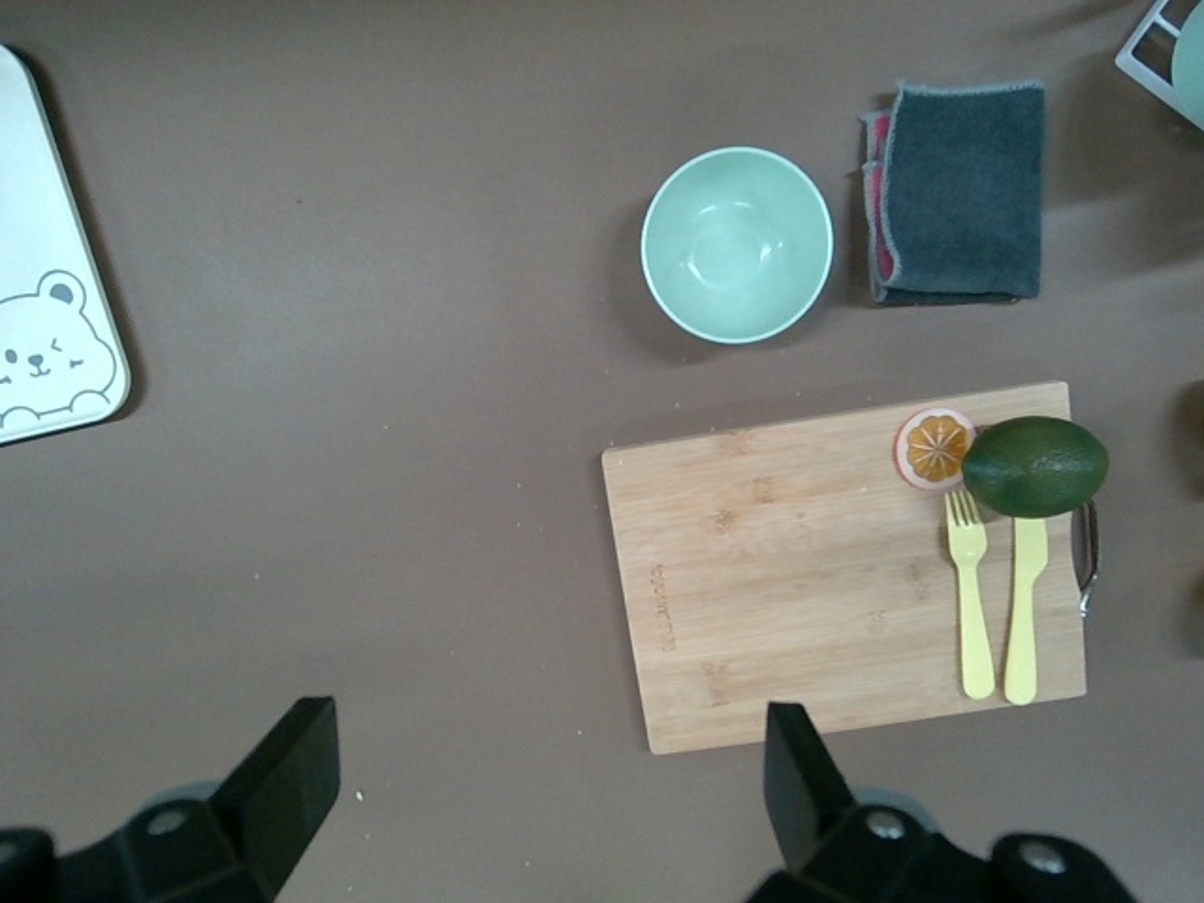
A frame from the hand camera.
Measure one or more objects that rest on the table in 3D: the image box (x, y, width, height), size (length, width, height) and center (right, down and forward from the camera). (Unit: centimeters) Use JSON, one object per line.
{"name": "dark teal folded cloth", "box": [865, 83, 179, 222], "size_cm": [13.9, 11.6, 4.0], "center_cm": [23.4, -17.0, 47.5]}
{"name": "mint green bowl", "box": [642, 147, 191, 197], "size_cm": [11.7, 11.6, 4.9], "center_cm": [8.6, -13.3, 48.3]}

